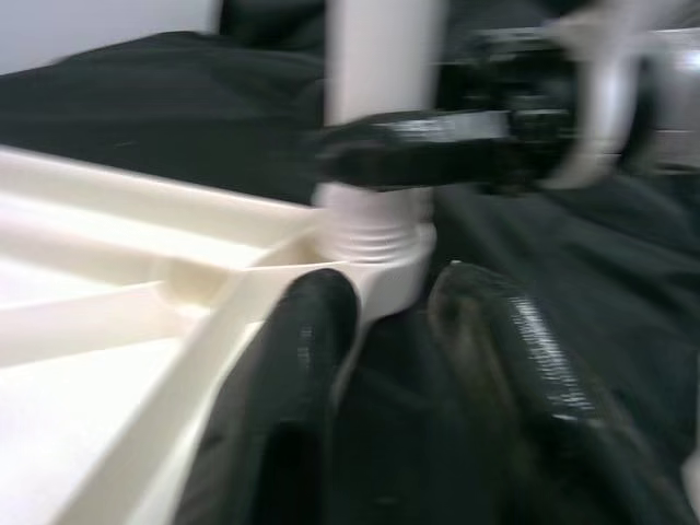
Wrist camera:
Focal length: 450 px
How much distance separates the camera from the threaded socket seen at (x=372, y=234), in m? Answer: 0.165 metres
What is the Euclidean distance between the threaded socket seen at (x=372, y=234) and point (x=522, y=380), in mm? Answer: 109 millimetres
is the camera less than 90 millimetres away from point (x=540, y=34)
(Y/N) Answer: N
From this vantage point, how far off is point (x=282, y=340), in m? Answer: 0.067 metres
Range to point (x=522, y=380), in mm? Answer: 60 millimetres
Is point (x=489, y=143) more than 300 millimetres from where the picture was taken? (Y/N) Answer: N
